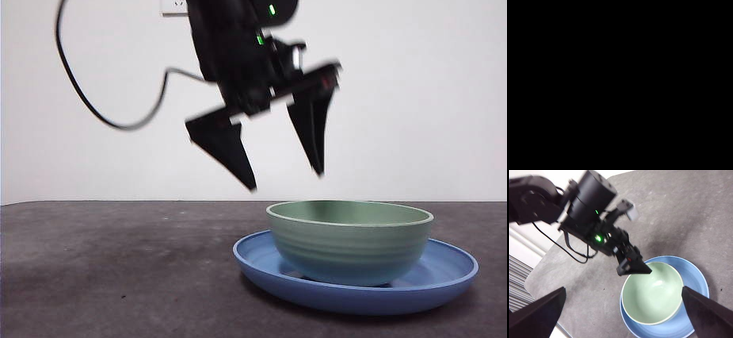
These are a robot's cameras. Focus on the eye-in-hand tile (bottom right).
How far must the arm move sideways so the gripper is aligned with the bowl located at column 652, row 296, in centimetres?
6.7 cm to the right
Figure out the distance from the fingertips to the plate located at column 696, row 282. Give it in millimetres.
268 mm
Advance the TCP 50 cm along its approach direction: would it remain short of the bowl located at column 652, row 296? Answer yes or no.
no
